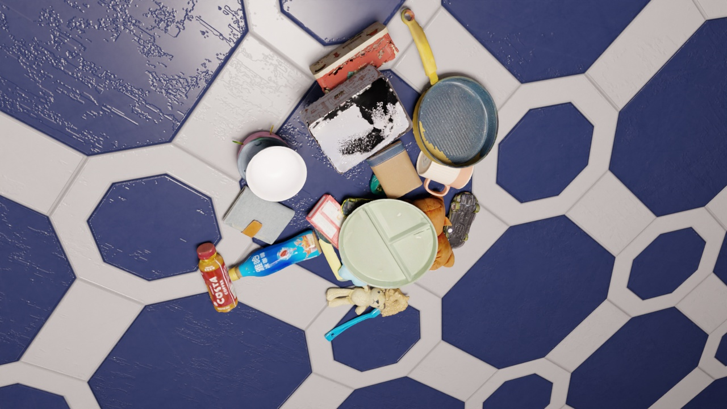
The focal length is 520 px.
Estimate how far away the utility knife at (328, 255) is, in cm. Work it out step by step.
Opposite edges: (316, 230), (342, 281)
Real size across the line of sight ≈ 14.1 cm
Size in pixels = √((342 - 316)² + (281 - 230)²) = 57 px
Depth = focal length · real size / size in pixels = 520 · 14.1 / 57 = 128.6 cm
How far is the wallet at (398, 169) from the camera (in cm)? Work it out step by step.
Opposite edges: (383, 149), (406, 193)
Real size across the line of sight ≈ 11.4 cm
Size in pixels = √((406 - 383)² + (193 - 149)²) = 50 px
Depth = focal length · real size / size in pixels = 520 · 11.4 / 50 = 118.6 cm
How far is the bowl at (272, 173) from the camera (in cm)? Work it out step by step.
Opposite edges: (245, 173), (307, 173)
Real size across the line of sight ≈ 12.4 cm
Size in pixels = 307 - 245 = 62 px
Depth = focal length · real size / size in pixels = 520 · 12.4 / 62 = 104.0 cm
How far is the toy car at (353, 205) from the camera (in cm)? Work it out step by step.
Opposite edges: (344, 216), (374, 198)
Real size across the line of sight ≈ 8.2 cm
Size in pixels = √((374 - 344)² + (216 - 198)²) = 35 px
Depth = focal length · real size / size in pixels = 520 · 8.2 / 35 = 121.8 cm
